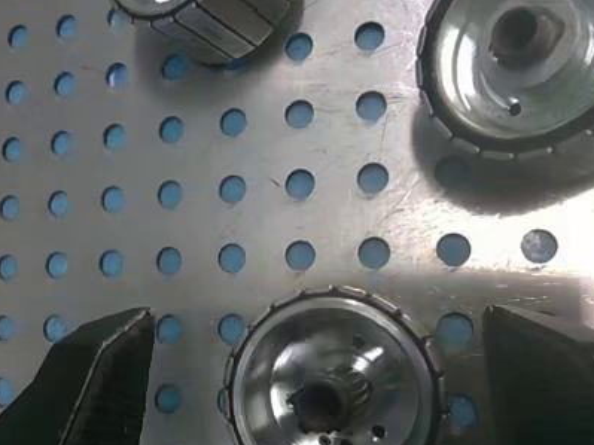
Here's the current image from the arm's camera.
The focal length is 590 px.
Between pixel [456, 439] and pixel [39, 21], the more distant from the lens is pixel [39, 21].
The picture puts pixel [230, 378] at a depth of 97 mm.
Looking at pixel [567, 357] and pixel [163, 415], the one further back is pixel [163, 415].
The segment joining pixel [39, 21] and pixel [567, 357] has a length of 141 mm.
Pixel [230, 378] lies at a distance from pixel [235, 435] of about 10 mm.
